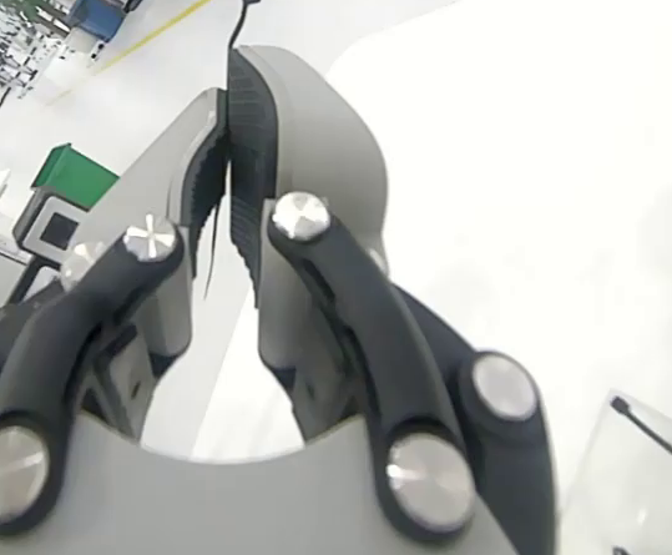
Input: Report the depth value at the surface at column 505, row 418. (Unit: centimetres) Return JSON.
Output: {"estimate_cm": 7.7}
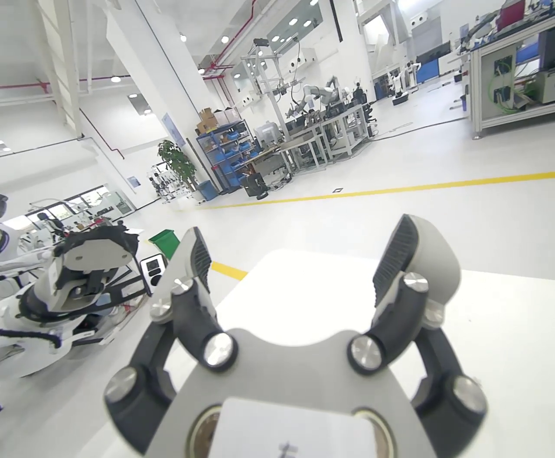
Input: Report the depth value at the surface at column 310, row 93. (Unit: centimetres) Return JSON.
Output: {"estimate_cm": 324.8}
